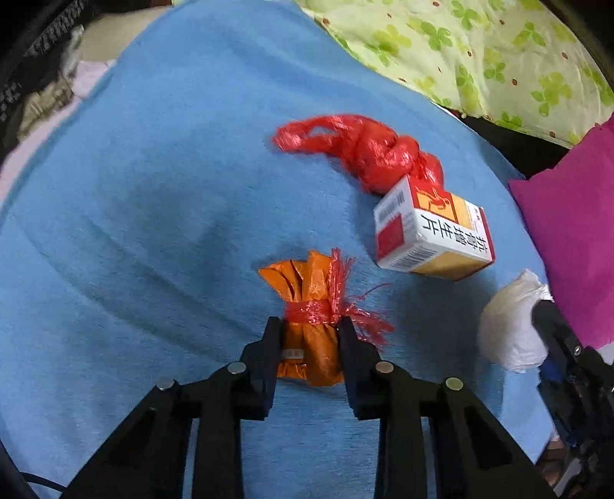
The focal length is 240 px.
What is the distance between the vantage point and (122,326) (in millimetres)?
97

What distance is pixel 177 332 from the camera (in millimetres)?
107

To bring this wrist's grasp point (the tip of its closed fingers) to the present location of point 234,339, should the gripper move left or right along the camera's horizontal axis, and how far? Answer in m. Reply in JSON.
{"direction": "left", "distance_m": 0.038}

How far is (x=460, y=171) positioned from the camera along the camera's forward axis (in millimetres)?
247

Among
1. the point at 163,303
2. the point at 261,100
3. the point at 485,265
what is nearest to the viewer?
the point at 163,303

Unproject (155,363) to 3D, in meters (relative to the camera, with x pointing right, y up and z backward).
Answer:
(-0.080, -0.052, -0.097)

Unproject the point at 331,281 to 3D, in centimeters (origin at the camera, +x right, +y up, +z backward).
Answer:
(1.3, -0.9, -12.3)

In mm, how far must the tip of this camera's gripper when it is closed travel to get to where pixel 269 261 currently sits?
42

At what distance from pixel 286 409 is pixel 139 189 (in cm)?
16.7

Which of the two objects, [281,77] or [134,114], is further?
[281,77]

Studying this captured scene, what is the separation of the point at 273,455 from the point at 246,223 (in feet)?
0.451

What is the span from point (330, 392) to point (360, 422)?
29 millimetres

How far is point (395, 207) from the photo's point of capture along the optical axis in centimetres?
13.7

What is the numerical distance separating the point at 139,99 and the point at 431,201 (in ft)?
0.929

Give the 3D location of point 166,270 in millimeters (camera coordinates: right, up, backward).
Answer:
(-79, -3, -116)

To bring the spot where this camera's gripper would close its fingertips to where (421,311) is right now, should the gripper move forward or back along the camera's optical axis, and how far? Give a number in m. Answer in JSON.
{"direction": "forward", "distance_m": 0.021}

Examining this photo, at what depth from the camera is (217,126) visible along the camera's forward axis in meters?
0.161

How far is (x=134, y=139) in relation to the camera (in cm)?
13.7

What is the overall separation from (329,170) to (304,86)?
0.457 ft

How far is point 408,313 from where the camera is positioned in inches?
5.86

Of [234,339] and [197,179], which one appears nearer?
[234,339]

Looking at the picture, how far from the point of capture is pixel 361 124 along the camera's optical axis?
0.478ft

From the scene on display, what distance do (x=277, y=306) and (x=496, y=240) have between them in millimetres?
264

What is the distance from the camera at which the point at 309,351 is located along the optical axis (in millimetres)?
104

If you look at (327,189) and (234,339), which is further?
(327,189)

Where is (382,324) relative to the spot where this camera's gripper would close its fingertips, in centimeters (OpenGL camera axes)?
(4.7, -0.3, -0.8)

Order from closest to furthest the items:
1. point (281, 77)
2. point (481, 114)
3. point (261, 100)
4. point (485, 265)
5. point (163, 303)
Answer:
1. point (163, 303)
2. point (485, 265)
3. point (261, 100)
4. point (281, 77)
5. point (481, 114)
